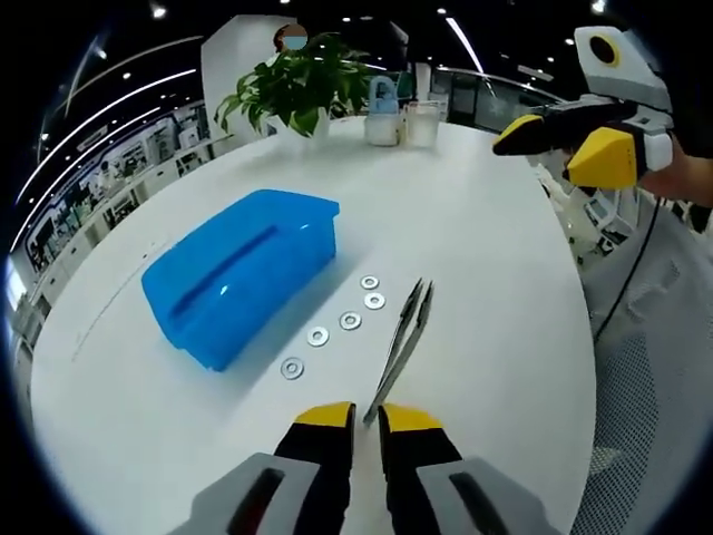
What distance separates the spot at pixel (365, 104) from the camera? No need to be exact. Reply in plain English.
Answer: The spot at pixel (365, 104) sits 471 mm from the camera.
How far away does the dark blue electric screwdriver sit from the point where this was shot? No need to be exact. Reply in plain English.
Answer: I'd need a view that shows the dark blue electric screwdriver, and this one doesn't.
